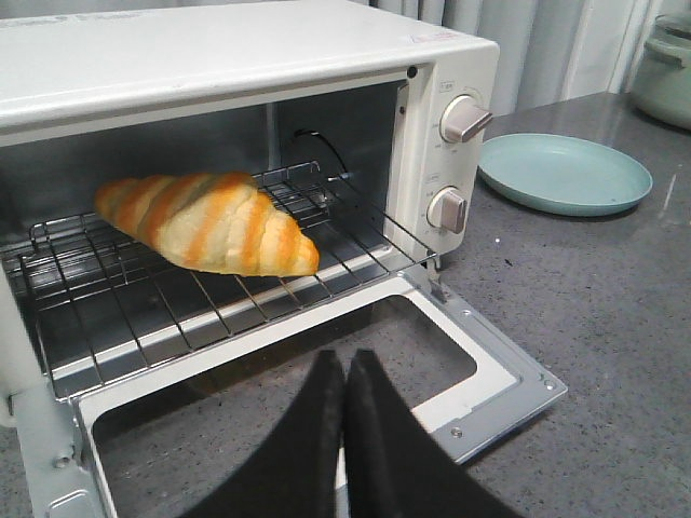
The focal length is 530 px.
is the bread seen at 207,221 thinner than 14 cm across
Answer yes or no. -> Yes.
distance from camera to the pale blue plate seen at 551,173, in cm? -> 65.7 cm.
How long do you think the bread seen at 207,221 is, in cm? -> 13.9 cm.
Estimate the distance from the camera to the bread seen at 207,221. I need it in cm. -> 33.1 cm.
